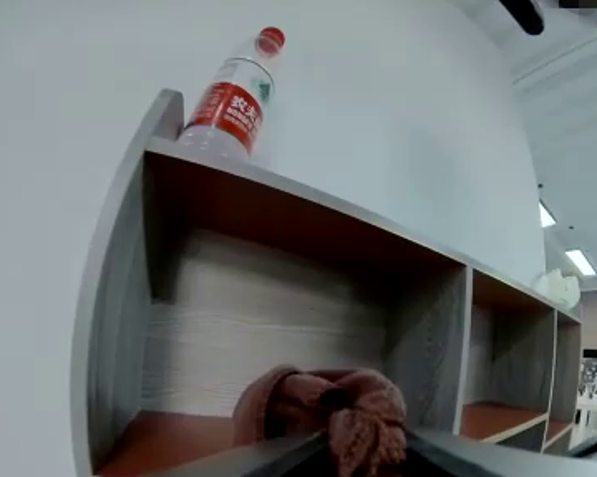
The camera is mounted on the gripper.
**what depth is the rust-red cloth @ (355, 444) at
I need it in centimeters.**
6.8 cm

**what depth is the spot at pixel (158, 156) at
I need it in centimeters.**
16.5 cm

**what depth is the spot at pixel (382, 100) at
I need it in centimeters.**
45.1 cm

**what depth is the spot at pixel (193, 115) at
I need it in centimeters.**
21.7 cm

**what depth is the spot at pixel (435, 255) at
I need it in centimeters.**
22.8 cm

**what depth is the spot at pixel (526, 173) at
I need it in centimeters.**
67.6 cm

